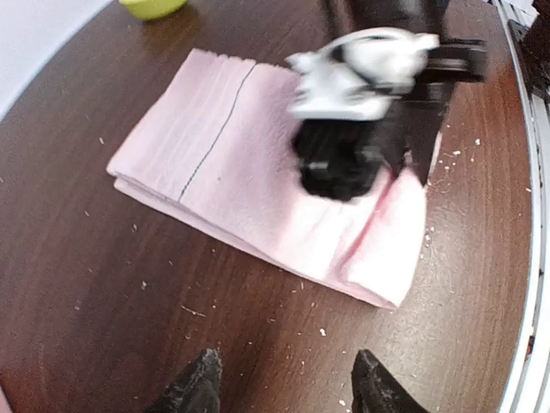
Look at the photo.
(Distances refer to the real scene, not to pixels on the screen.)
<question>Distance, the point at <486, 83> to the point at <290, 120>? Tell me briefly.</question>
<answer>That's roughly 24.2 cm.</answer>
<question>Which is the far one, the point at <486, 83> or the point at <39, 230>? Tell me briefly.</question>
<answer>The point at <486, 83> is deeper.</answer>
<question>What distance separates the point at <115, 30> from the camera? Tell me briefly.</question>
<answer>It's roughly 33.6 cm from the lens.</answer>
